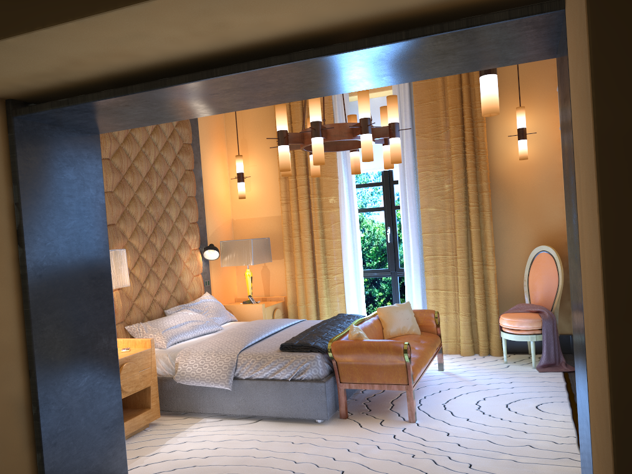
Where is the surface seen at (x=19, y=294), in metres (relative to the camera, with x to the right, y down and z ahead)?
(-1.44, 0.28, 2.69)

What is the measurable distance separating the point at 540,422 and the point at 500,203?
107 inches

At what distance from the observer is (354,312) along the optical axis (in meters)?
6.40

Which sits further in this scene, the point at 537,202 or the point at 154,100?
the point at 537,202

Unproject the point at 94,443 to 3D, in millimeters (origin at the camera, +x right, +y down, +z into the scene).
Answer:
(-1216, 1136, 3012)

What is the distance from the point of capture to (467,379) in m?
5.01

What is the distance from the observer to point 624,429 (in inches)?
50.8

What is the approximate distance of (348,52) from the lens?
6.82 ft

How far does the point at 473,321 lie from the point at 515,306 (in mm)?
537

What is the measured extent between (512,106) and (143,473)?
16.1 feet

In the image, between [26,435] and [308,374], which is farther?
[308,374]

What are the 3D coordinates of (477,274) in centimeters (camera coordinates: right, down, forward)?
(170, 40, 582)

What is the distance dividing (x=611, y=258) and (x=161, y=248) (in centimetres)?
486

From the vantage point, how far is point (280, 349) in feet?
14.1

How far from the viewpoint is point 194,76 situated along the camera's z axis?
231 centimetres

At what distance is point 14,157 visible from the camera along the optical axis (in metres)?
2.69

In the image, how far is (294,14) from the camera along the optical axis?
1914 mm

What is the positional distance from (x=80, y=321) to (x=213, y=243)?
3.68 meters

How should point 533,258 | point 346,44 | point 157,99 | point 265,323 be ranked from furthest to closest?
1. point 533,258
2. point 265,323
3. point 157,99
4. point 346,44

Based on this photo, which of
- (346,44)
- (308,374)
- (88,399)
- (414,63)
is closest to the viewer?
(346,44)

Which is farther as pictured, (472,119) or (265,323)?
(472,119)

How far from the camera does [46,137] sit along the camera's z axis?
2.86m

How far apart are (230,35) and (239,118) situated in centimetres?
505
